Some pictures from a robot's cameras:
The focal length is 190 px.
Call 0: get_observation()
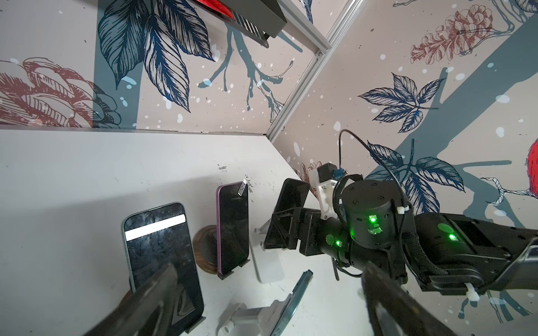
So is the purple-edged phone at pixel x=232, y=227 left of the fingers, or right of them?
left

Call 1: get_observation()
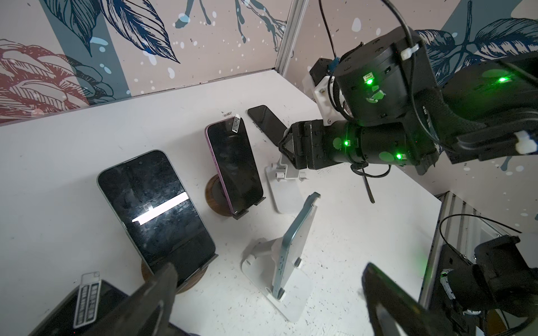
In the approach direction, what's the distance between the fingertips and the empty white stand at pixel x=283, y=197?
10.6 inches

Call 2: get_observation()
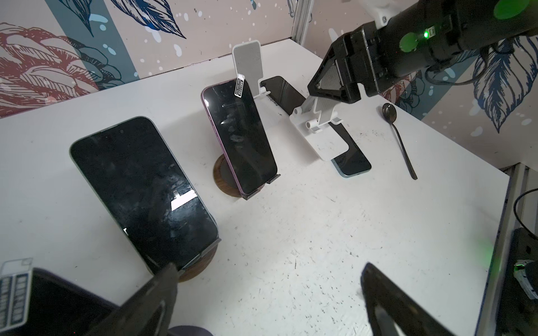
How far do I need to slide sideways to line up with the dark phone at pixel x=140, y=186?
left 4.8 inches

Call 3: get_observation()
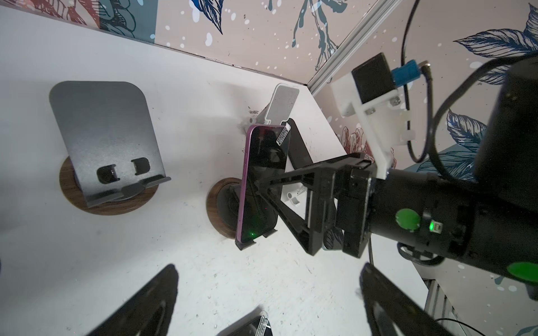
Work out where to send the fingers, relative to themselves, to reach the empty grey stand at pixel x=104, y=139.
left 5.8 inches, up 1.1 inches and forward 4.1 inches

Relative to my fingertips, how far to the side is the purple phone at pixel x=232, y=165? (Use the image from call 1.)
left 2.1 inches

